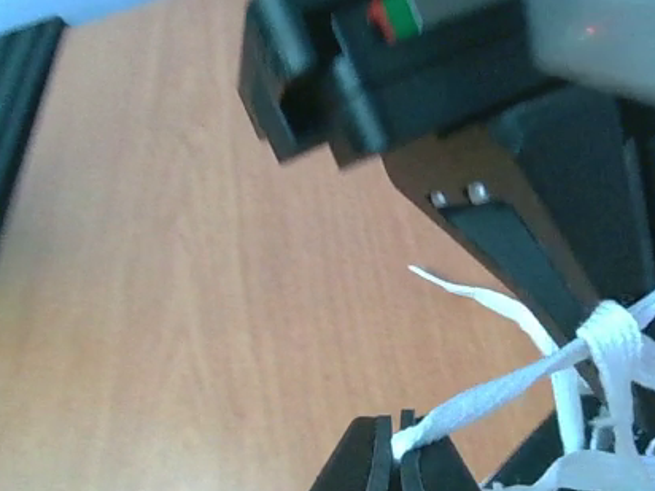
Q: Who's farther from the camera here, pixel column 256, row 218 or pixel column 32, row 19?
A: Pixel column 32, row 19.
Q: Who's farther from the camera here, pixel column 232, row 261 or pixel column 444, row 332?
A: Pixel column 232, row 261.
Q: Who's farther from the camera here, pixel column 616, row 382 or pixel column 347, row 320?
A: Pixel column 347, row 320.
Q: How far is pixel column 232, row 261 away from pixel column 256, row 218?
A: 0.029m.
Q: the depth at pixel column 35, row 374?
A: 0.326m.
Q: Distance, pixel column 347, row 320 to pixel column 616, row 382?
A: 0.184m.
